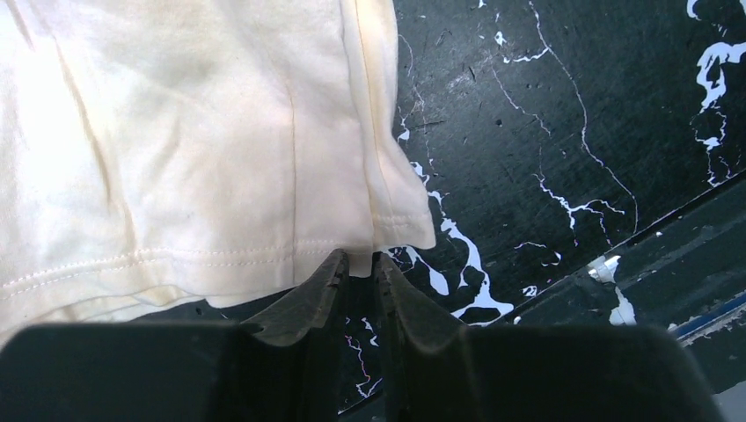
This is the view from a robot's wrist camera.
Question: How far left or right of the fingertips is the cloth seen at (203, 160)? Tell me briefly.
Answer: 53 millimeters to the left, roughly.

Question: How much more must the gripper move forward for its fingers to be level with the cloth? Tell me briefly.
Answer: 15 millimeters along the approach axis.

